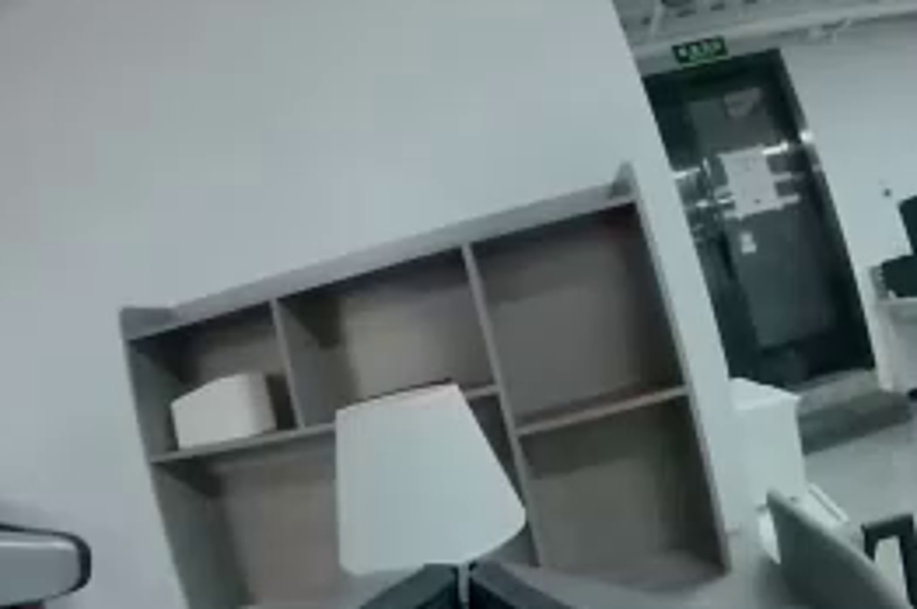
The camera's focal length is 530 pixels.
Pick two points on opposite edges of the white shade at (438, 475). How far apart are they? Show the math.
Physical size ≈ 17.8 cm
Edge pixels: (339, 488), (502, 467)
Size in the image = √((502 - 339)² + (488 - 467)²) = 164 px
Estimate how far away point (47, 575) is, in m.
0.16
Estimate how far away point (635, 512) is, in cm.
82.5
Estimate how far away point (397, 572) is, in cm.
49.3
